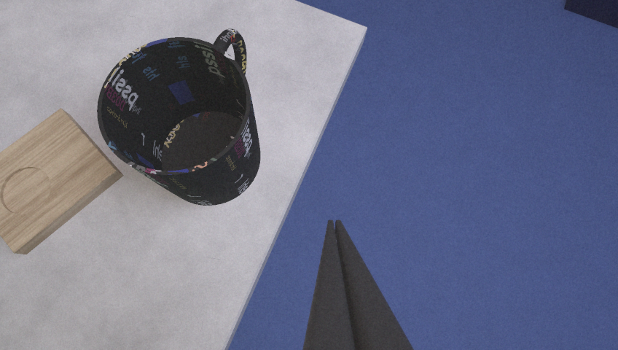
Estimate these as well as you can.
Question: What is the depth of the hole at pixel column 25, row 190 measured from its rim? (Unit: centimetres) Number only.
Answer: 0.3

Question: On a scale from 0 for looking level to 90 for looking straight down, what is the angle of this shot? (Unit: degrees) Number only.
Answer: 74

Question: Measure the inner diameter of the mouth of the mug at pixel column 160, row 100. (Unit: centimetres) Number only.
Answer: 8.8

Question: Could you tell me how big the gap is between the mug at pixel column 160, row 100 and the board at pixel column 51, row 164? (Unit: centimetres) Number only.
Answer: 3.1

